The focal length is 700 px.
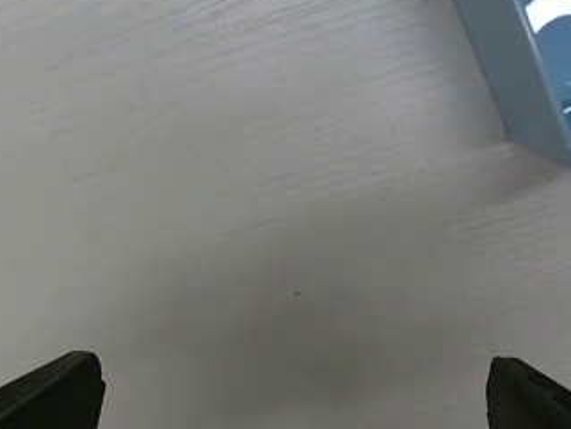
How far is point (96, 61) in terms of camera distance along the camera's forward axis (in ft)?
0.799

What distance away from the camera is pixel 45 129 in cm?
24.9

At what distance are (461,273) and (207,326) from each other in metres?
0.095

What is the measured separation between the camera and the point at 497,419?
0.447 ft

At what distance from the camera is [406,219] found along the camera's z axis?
247mm

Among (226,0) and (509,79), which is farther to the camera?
(226,0)

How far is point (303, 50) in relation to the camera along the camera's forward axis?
0.239 meters

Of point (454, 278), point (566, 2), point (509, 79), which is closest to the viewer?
point (509, 79)

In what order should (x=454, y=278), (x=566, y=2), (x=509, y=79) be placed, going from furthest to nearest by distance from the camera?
(x=454, y=278) → (x=566, y=2) → (x=509, y=79)

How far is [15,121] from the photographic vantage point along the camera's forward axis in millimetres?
249

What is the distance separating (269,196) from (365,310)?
0.054m

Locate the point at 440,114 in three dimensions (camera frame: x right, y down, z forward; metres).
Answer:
(0.053, -0.033, 0.240)

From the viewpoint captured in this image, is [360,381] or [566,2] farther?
[360,381]

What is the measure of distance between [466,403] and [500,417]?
133 mm

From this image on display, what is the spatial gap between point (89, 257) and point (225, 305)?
5.2 centimetres

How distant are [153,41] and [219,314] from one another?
0.318 ft

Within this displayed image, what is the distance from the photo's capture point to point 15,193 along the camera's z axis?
254mm

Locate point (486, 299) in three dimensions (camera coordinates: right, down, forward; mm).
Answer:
(74, 31, 251)

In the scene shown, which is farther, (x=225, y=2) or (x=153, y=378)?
(x=153, y=378)

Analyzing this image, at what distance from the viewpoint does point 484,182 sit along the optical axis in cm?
24.3

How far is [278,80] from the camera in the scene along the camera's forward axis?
241 millimetres

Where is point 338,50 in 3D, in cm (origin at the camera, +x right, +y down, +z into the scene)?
(1.8, -5.4, 23.8)

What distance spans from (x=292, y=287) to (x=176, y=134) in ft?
0.221
